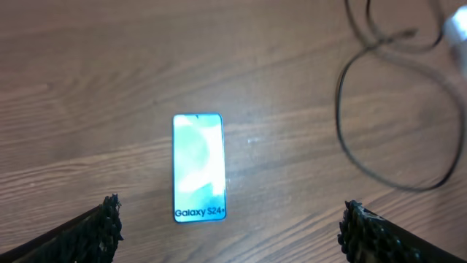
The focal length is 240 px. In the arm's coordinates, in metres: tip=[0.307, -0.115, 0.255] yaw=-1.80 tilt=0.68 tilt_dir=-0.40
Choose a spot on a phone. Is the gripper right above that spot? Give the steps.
Phone: at (200, 198)
Spot straight below the gripper: (208, 192)
Offset right in the picture ≈ -0.011 m
Offset up in the picture ≈ -0.009 m
Picture right, in the arm's axes = (cos(yaw), sin(yaw)) = (cos(-1.80), sin(-1.80)) = (-0.227, -0.974)
Picture up, in the arm's axes = (-sin(yaw), cos(yaw)) = (0.974, -0.227)
Move = offset right × picture right + offset up × picture up = -0.011 × (-0.227, -0.974) + (-0.009) × (0.974, -0.227) = (-0.006, 0.013) m
Target = tip + move = (0.307, -0.115) + (-0.006, 0.013) = (0.301, -0.102) m
Length of the move = √((-0.006)² + 0.013²) = 0.014 m
Lined up (within 0.02 m)? 0.014 < 0.02, so yes
